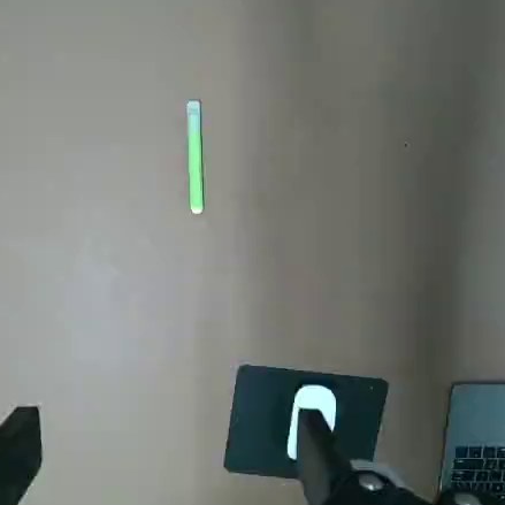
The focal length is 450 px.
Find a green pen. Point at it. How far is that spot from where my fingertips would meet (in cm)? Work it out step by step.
Where the fingertips would meet: at (171, 415), depth ≈ 15.6 cm
Green pen: at (194, 104), depth ≈ 53.8 cm
Forward = object depth − fingertip depth = 53.8 − 15.6 = 38.2 cm
Right of the fingertips ≈ 0.8 cm
Down from the fingertips ≈ -25.2 cm
Total distance = √(forward² + right² + down²) = √(38.2² + 0.8² + (-25.2)²) = 45.8 cm
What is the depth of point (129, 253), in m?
0.572
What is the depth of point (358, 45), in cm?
52.5
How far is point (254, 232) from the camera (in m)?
0.567
